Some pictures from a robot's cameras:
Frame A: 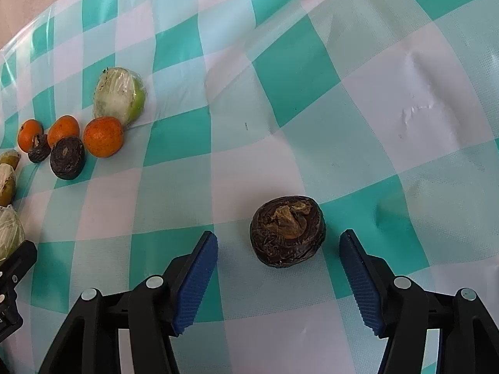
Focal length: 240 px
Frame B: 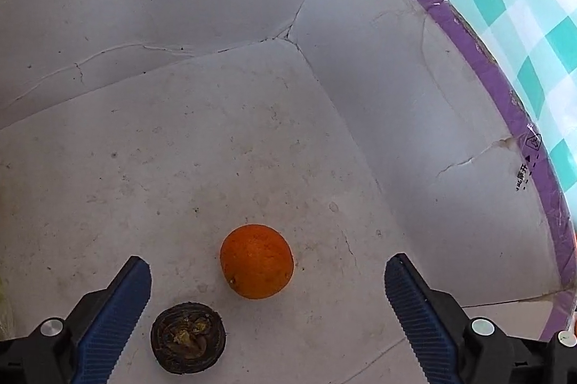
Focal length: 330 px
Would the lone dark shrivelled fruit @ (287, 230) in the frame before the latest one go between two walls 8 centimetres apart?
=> Yes
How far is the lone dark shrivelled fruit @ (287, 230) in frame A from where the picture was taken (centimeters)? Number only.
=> 11.0
